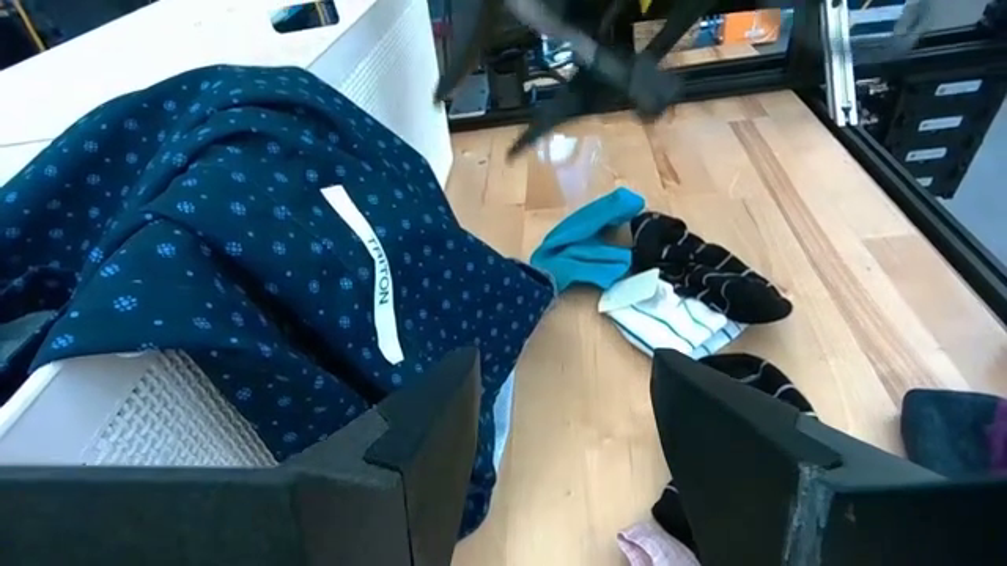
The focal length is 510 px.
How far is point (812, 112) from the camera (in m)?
0.684
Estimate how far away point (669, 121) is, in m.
0.704
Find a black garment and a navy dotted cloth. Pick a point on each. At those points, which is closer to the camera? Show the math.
Black garment: at (711, 277), depth ≈ 38.3 cm
Navy dotted cloth: at (177, 238), depth ≈ 14.8 cm
Compare the depths: 14.8 < 38.3
Closer to the camera: navy dotted cloth
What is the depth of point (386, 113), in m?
0.423
